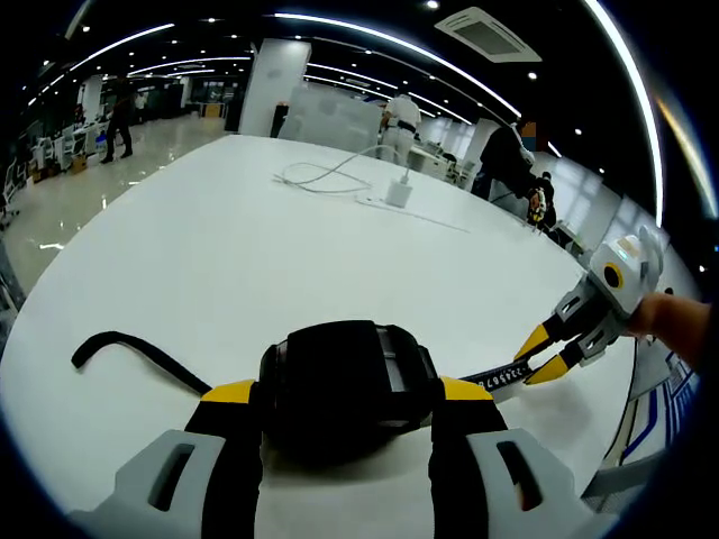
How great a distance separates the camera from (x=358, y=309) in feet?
0.74

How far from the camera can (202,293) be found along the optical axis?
0.18 metres

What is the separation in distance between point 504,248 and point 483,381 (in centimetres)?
52.8

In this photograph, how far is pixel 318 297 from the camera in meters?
0.22

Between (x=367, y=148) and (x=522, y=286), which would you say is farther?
(x=367, y=148)

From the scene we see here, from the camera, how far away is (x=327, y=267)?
0.859 feet

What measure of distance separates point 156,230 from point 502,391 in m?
0.43

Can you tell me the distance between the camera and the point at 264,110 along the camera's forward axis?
10.988 ft

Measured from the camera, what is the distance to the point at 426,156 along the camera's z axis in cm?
264.0

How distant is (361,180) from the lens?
0.59m

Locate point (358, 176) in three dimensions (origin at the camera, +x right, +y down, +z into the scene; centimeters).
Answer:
(1.5, -26.6, 61.6)

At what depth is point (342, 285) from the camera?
0.25 m

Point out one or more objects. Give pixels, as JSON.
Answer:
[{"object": "black strap", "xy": [117, 338]}]

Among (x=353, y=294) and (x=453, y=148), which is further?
(x=453, y=148)

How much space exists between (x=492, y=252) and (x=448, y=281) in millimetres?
263

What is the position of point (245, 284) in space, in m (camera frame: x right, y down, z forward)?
(-0.101, 0.010, 0.207)

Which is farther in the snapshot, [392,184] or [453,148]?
[453,148]

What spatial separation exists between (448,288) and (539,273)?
0.45 m
